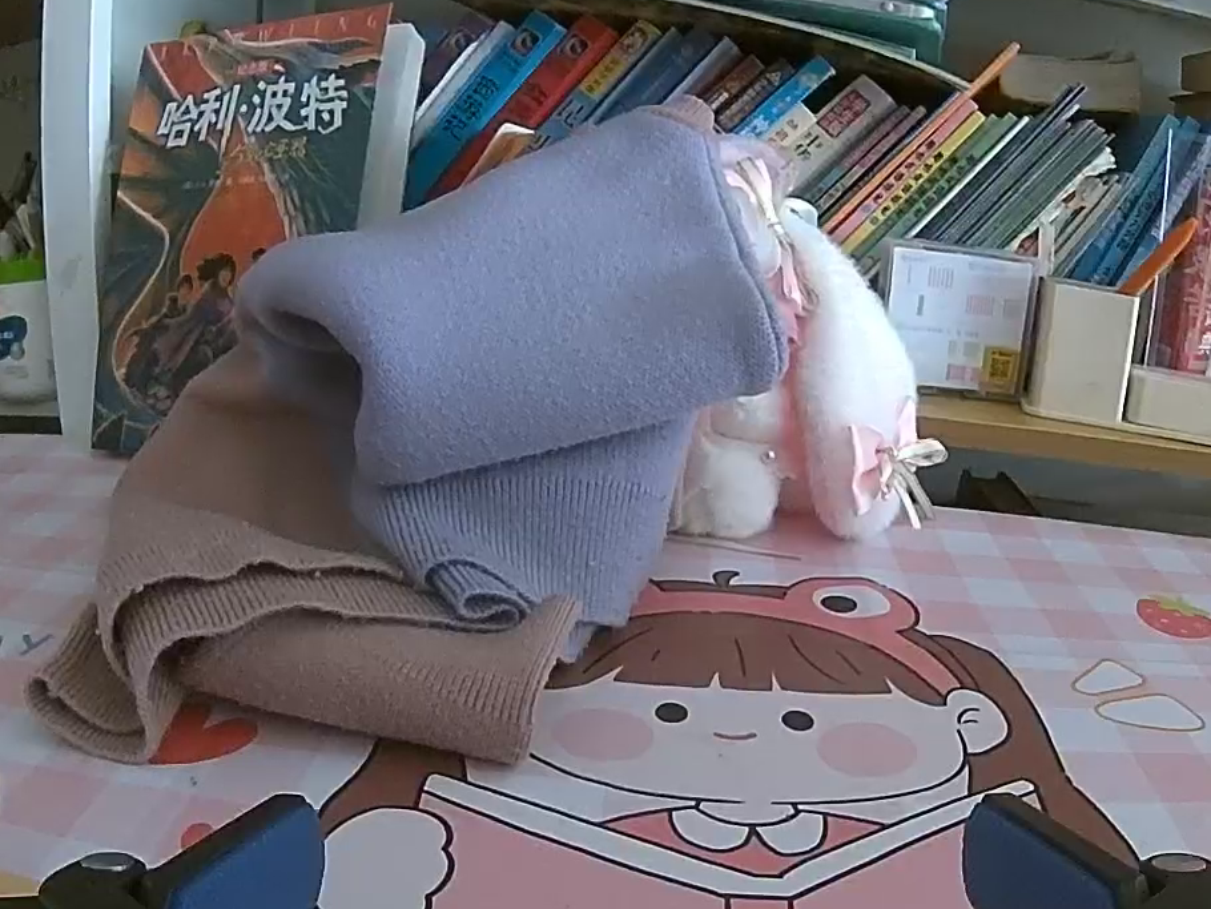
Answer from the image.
The breadth of the cloth seen at (511, 354) is about 0.14 m.
The direct distance between the cloth seen at (511, 354) and the book seen at (253, 127) works out to 0.26 m.
